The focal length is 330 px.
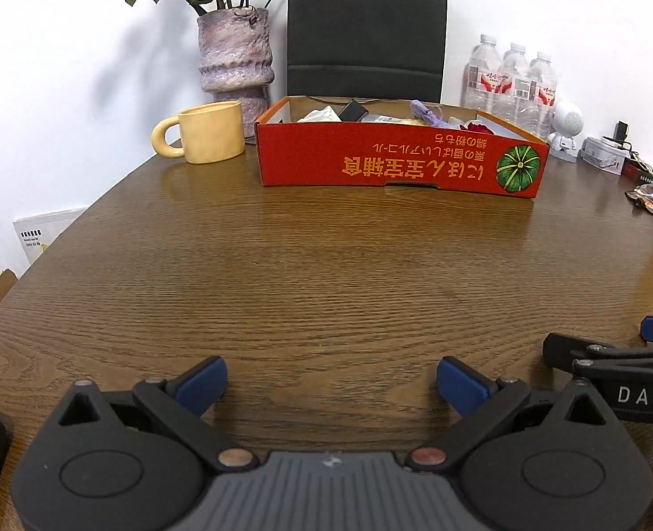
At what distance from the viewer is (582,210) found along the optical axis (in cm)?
33.0

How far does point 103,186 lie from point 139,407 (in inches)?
33.00

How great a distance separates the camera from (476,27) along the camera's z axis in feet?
1.553

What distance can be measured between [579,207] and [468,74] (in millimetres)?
369

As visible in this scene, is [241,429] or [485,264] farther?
[485,264]

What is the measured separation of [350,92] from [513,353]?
18.13 inches

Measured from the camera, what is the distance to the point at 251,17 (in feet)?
1.337

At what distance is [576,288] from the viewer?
20.1 cm

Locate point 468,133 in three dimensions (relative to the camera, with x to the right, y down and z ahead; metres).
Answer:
(0.142, -0.135, 0.293)

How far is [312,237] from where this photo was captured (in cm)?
25.3

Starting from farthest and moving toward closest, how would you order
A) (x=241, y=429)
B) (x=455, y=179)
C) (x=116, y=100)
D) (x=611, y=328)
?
(x=116, y=100), (x=455, y=179), (x=611, y=328), (x=241, y=429)

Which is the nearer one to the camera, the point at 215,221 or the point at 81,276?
the point at 81,276

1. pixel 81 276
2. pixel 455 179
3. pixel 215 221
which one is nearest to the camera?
pixel 81 276

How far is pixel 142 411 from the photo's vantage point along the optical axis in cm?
7.8

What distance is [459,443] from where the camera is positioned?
0.061 meters

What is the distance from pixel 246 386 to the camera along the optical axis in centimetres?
14.6

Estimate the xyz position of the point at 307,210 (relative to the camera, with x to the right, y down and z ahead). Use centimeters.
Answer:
(-1.7, -4.9, 29.2)

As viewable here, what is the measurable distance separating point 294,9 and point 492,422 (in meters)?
0.556

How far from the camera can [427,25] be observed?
39.8 cm

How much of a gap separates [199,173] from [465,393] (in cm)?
39.2

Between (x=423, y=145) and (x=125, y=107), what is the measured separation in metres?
0.657

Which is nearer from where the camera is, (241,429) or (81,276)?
(241,429)

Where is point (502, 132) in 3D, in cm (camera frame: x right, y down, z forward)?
(25.1, -19.4, 40.0)
